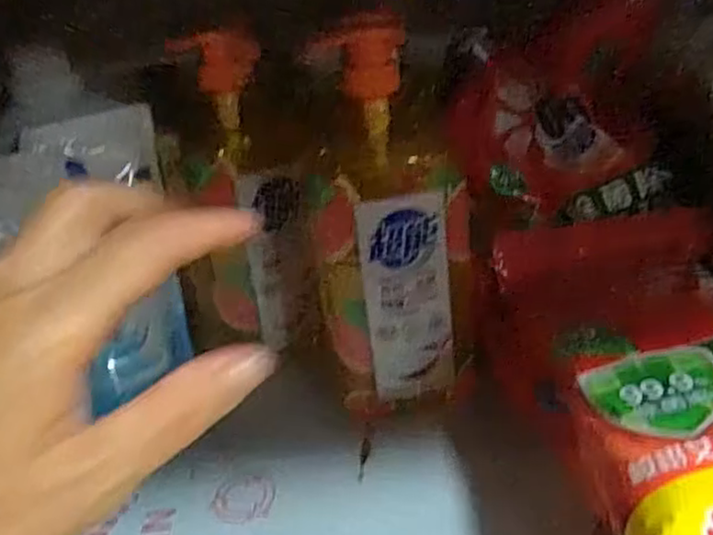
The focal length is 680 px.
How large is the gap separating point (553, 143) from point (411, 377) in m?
0.252

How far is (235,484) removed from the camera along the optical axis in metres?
0.453

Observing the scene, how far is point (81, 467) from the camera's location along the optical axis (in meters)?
0.170

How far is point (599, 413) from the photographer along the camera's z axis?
0.349 m

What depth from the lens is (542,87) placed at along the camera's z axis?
0.595m

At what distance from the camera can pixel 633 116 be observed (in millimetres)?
583

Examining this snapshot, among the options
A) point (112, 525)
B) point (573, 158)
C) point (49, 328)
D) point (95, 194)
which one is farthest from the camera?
point (573, 158)

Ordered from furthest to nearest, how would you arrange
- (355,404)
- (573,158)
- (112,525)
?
(573,158) > (355,404) > (112,525)

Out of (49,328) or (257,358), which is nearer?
(49,328)

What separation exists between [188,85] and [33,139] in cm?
11.3

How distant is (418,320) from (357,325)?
42 mm

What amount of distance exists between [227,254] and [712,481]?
0.359m

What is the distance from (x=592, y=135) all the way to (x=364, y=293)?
0.264 meters

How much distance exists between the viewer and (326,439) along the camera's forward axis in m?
0.495

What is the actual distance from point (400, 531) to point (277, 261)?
0.219 m

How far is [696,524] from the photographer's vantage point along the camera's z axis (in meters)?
0.277

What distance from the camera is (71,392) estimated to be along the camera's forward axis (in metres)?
0.177

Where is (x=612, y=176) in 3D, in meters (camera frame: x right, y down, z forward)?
(0.212, -0.076, 0.563)

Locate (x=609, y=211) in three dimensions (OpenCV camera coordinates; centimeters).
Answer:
(20.9, -4.6, 55.9)

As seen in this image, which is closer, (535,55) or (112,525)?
(112,525)

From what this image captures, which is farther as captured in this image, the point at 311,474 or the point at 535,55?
the point at 535,55

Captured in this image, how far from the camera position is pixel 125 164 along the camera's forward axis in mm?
501

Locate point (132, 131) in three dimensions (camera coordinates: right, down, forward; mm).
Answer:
(-164, -99, 503)
